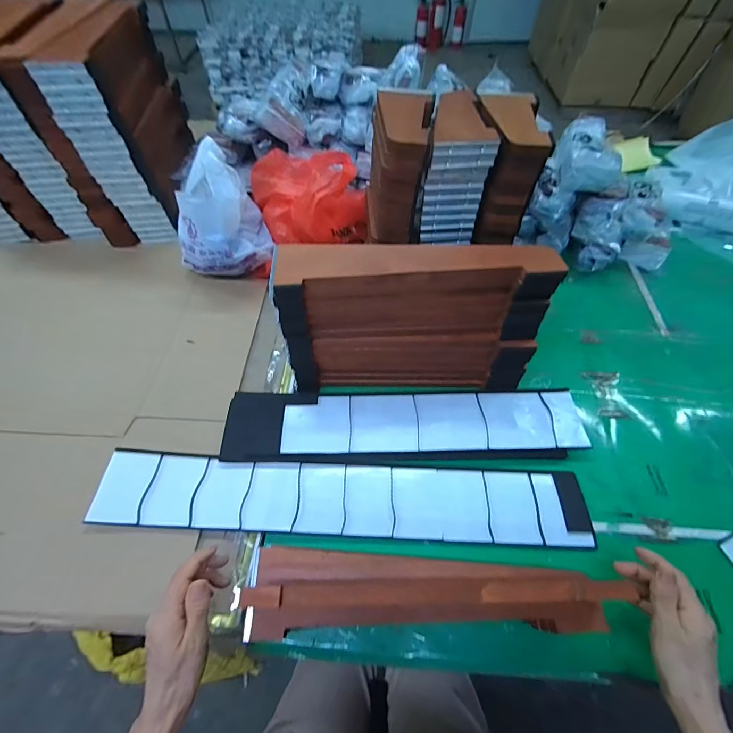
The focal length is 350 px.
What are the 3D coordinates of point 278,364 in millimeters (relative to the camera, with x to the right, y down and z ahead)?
(-150, -4, 598)

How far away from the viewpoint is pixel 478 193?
1.555 feet

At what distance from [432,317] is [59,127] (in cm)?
67.9

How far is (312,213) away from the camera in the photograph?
1.911 feet

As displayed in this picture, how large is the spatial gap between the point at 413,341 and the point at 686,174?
3.224 ft

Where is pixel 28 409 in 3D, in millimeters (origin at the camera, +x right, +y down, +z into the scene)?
(-800, 101, 825)

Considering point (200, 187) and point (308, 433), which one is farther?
point (200, 187)

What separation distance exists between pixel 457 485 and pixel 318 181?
51.1 centimetres

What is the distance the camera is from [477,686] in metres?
0.917

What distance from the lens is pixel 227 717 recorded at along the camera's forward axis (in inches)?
33.51

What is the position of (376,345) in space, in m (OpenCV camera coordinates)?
(0.015, -0.030, 0.491)

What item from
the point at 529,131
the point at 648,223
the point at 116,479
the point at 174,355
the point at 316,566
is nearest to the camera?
the point at 316,566

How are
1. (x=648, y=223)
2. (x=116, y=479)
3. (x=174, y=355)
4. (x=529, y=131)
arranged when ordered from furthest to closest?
(x=648, y=223) → (x=174, y=355) → (x=116, y=479) → (x=529, y=131)

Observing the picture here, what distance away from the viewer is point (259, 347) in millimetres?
616

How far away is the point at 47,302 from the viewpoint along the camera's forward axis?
82.3 cm

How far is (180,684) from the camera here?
0.292m

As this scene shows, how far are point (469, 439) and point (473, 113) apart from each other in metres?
0.438

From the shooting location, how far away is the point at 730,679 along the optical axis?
1.266 ft

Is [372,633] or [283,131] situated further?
[283,131]

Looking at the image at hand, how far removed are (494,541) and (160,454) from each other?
471 millimetres

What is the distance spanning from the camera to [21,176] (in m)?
0.655

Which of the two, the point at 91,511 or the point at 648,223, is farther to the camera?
the point at 648,223

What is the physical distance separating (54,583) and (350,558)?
76.8 cm
